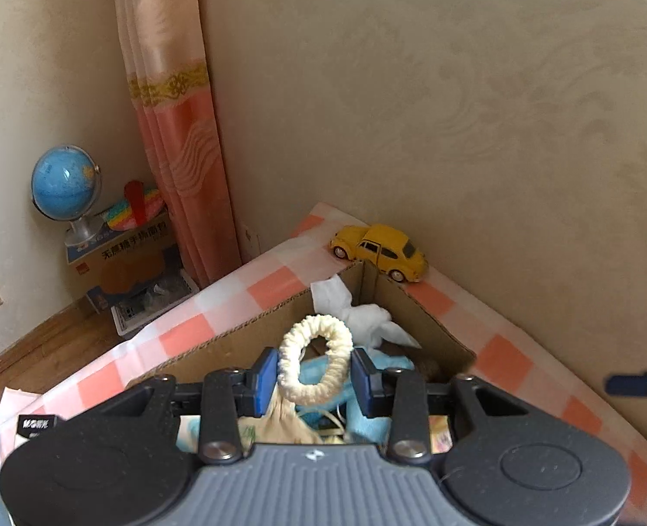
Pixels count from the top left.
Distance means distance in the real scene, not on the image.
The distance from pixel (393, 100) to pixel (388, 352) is 10.3 in.
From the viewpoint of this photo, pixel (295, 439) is 7.3 in away.
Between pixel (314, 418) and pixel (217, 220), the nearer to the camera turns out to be pixel (314, 418).
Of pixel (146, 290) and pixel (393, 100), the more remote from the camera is pixel (146, 290).
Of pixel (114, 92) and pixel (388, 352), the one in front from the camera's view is pixel (388, 352).
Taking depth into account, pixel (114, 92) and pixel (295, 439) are 40.8 in apart.
